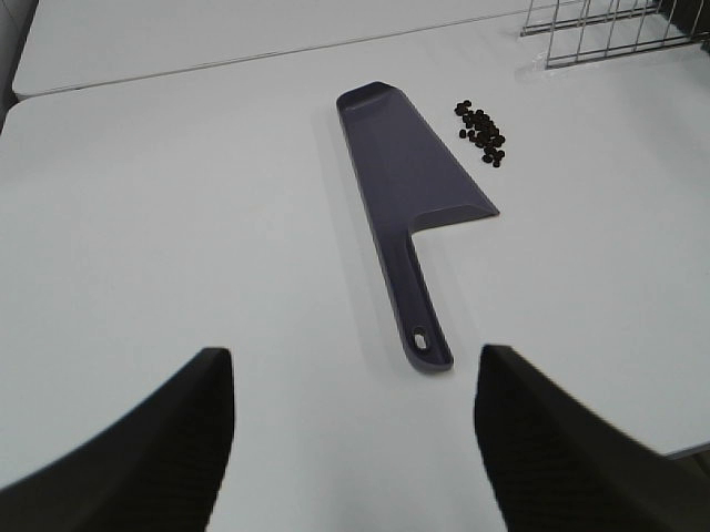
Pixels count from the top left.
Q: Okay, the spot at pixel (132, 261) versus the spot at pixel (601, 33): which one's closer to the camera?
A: the spot at pixel (132, 261)
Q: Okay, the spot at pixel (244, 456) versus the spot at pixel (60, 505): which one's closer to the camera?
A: the spot at pixel (60, 505)
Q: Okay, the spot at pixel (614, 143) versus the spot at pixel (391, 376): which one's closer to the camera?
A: the spot at pixel (391, 376)
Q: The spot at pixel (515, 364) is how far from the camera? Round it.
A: 4 inches
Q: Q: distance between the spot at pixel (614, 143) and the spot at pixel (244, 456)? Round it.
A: 18 inches
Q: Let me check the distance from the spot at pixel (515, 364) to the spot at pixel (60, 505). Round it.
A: 3 inches
